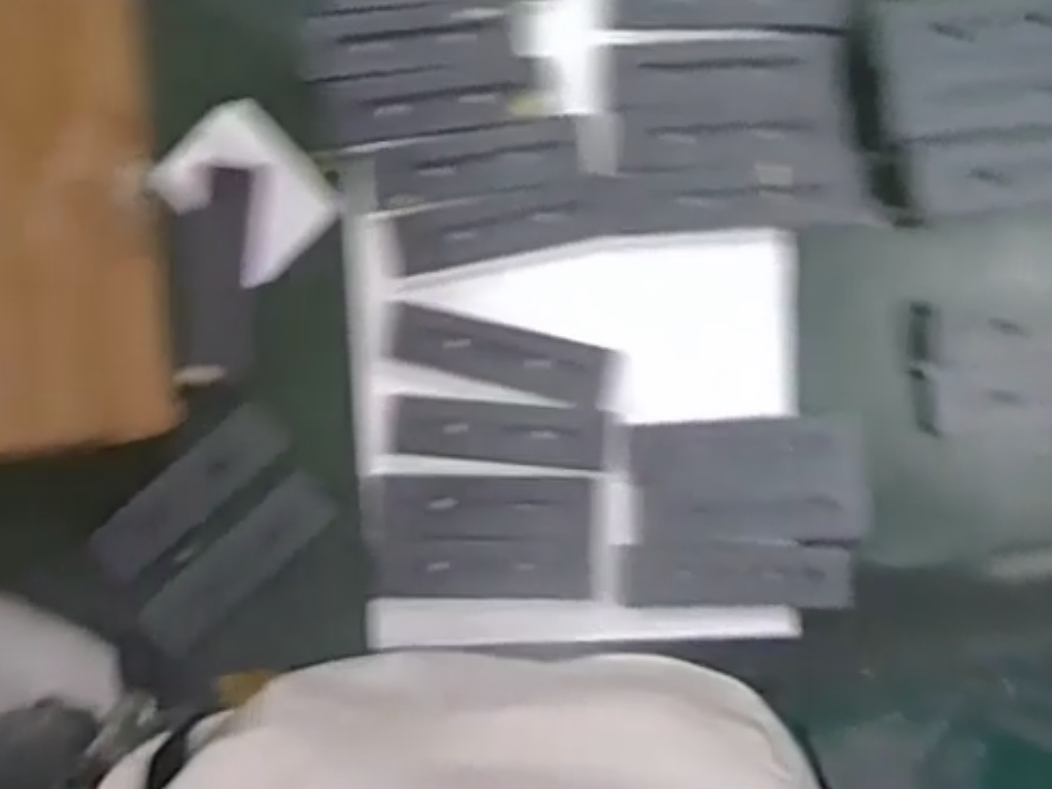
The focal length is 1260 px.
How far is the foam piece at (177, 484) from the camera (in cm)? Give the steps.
Endpoints: (103, 566), (275, 418)
Actual size ≈ 11.1 cm
Size in the image = √((275 - 103)² + (566 - 418)²) = 227 px
Depth = focal length · actual size / size in the image = 1260 · 11.1 / 227 = 61.6 cm
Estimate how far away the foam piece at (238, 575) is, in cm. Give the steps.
Endpoints: (152, 641), (323, 489)
Actual size ≈ 11.3 cm
Size in the image = √((323 - 152)² + (641 - 489)²) = 229 px
Depth = focal length · actual size / size in the image = 1260 · 11.3 / 229 = 62.2 cm
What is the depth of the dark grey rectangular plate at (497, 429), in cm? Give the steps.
Endpoints: (390, 423), (602, 441)
Actual size ≈ 10.5 cm
Size in the image = √((602 - 390)² + (441 - 423)²) = 213 px
Depth = focal length · actual size / size in the image = 1260 · 10.5 / 213 = 62.1 cm
